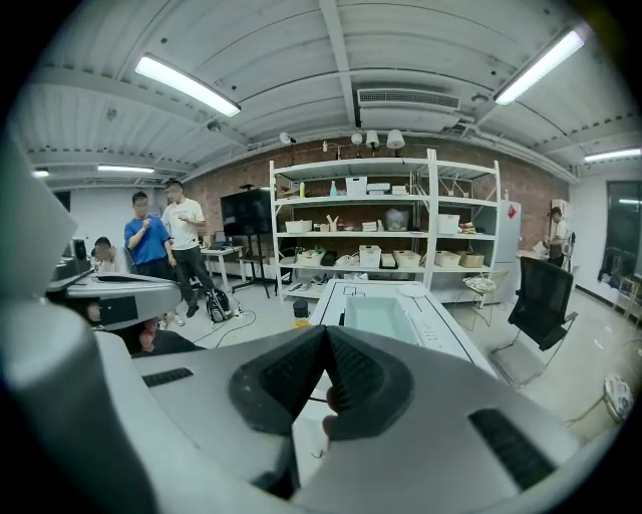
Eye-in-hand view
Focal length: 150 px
Is the pan at (381, 317) less than 0.2 m from the camera? True or false? False.
how far behind the point at (392, 199), depth-wise, is the point at (373, 174)? [metres] 0.48
Say the depth of the point at (218, 232). [metres] 2.70
Compute the depth of the point at (393, 192) in camera coordinates. [metres] 1.54
Work out how far the point at (353, 113) is from the camera's viewpoint. [metres] 1.69
